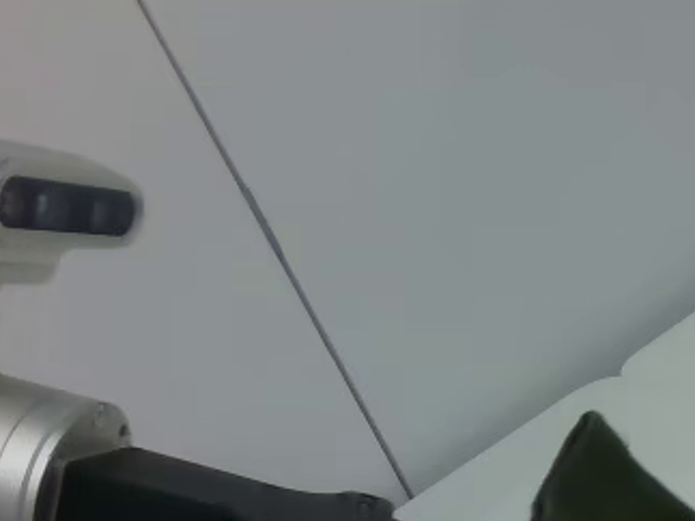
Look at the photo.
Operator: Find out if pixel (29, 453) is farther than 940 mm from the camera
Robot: No.
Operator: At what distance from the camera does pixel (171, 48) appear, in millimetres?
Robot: About 791 mm.
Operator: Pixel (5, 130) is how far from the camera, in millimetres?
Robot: About 763 mm.
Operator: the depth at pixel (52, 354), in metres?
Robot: About 0.782 m.
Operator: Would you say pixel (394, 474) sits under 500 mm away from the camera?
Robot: No.
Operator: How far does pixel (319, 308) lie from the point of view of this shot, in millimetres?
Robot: About 838 mm.
